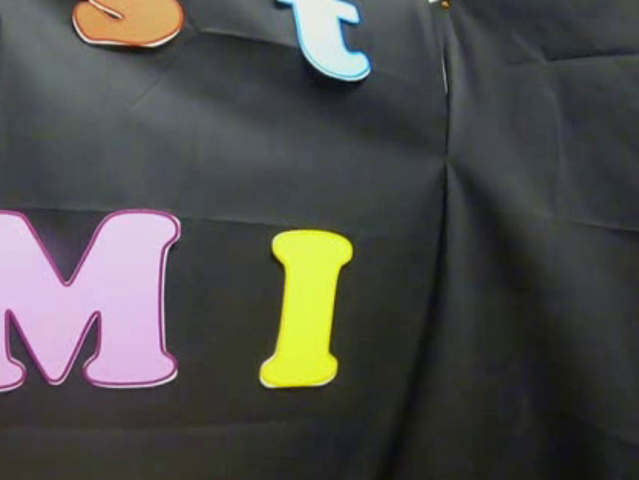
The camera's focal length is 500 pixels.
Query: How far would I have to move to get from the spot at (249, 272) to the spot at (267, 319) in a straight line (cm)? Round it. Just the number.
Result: 10
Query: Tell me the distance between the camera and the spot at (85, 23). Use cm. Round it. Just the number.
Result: 73
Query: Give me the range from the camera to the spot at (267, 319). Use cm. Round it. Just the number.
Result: 83
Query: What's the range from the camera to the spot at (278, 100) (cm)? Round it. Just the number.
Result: 88
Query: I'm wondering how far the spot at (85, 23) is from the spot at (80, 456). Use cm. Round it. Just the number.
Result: 84
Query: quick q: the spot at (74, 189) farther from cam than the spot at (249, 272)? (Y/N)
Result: N
